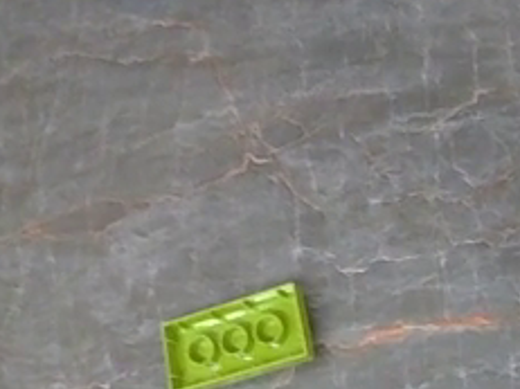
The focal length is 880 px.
* **object width the lime green lego at (x=244, y=338):** 3.2 cm.
